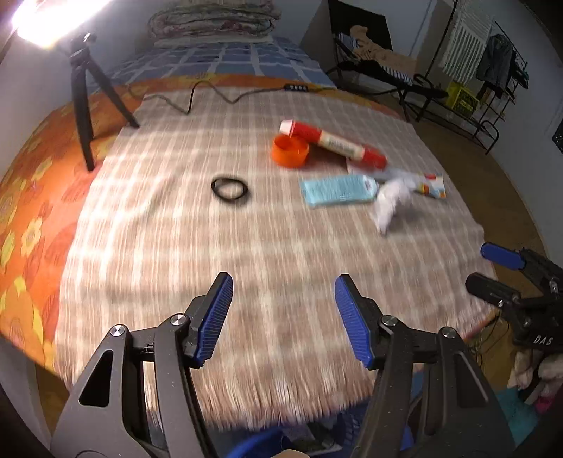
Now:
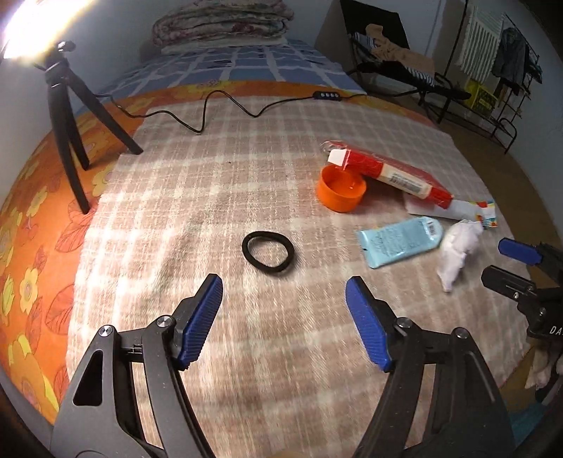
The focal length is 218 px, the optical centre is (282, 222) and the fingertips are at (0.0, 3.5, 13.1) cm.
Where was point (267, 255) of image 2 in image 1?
[229, 190]
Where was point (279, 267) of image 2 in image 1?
[235, 198]
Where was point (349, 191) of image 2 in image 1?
[296, 153]
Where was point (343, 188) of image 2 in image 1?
[292, 151]
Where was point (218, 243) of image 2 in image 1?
[194, 184]
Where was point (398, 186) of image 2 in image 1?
[337, 151]
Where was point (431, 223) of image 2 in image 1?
[368, 181]
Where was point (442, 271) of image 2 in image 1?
[375, 216]
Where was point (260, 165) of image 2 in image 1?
[230, 136]
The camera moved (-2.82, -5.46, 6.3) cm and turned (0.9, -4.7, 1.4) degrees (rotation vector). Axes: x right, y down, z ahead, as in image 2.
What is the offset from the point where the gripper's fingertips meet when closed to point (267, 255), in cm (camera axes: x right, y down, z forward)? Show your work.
Match in image 1: (229, 190)
Lens distortion: small
Corrected for the turn = (229, 190) rotated by (-0.9, 4.7, -1.4) degrees = (247, 195)
Parallax in y = 195 - 255 = -60 px
Pixels from centre = 195 - 222 = -27 px
Depth = (focal length * move down - pixels from centre * move ahead) / parallax = (218 * (-5.46) - (-27) * 6.3) / (-60) = (-1190.28 - (-170.1)) / (-60) = -1020.18 / (-60) = 17.0 cm
Right of the camera = (x - centre x) * depth / focal length = (267 - 282) * 17.0 / 218 = -1.2 cm
Down from the camera = (y - centre y) * depth / focal length = (255 - 222) * 17.0 / 218 = 2.6 cm
From the fingertips = (right, down, depth) - fingertips = (-1.2, 2.6, 17.0) - (0.0, 3.5, 13.1) = (-1.2, -0.9, 3.9) cm
Would the fingertips close on that exact spot? no
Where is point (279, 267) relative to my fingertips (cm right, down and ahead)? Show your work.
Match in image 1: (235, 198)
Lens distortion: small
Corrected for the turn = (235, 198) rotated by (-0.9, 4.7, -1.4) degrees = (253, 203)
Parallax in y = 203 - 267 = -64 px
Pixels from centre = 203 - 222 = -19 px
Depth = (focal length * move down - pixels from centre * move ahead) / parallax = (218 * (-5.46) - (-19) * 6.3) / (-64) = (-1190.28 - (-119.7)) / (-64) = -1070.58 / (-64) = 16.7 cm
Right of the camera = (x - centre x) * depth / focal length = (279 - 282) * 16.7 / 218 = -0.2 cm
Down from the camera = (y - centre y) * depth / focal length = (267 - 222) * 16.7 / 218 = 3.4 cm
From the fingertips = (right, down, depth) - fingertips = (-0.2, 3.4, 16.7) - (0.0, 3.5, 13.1) = (-0.2, -0.1, 3.6) cm
Would the fingertips close on that exact spot? no
